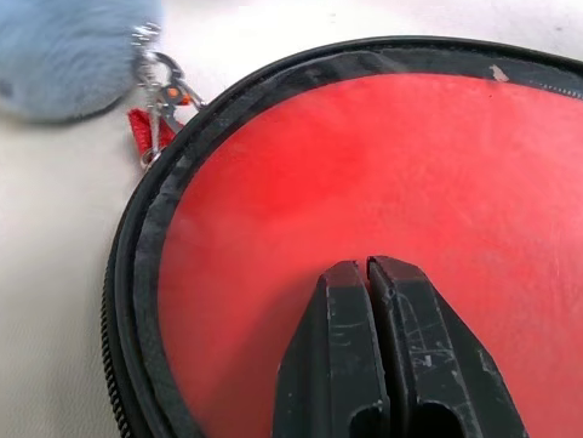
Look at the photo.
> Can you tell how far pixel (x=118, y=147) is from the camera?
approximately 0.158 m
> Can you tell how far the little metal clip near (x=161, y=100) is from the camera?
approximately 0.159 m
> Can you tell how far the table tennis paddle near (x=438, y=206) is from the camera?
approximately 0.124 m
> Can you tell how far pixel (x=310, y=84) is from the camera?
approximately 0.152 m
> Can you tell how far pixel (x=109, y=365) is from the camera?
approximately 0.094 m
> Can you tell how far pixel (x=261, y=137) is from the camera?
approximately 0.137 m
